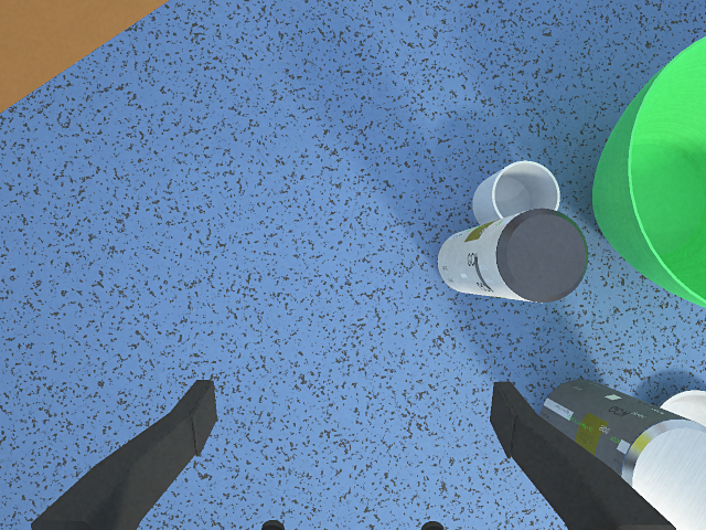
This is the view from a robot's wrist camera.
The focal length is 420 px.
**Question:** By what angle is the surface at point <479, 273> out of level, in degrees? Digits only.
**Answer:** 90

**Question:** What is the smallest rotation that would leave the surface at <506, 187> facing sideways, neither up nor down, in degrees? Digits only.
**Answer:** 90

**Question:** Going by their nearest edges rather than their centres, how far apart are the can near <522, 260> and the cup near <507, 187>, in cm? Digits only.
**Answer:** 0.6

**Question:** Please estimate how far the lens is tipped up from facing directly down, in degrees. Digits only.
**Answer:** 4

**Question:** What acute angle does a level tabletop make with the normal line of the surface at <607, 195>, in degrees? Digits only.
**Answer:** 19

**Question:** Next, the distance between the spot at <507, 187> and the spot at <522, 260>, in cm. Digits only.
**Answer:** 15.6

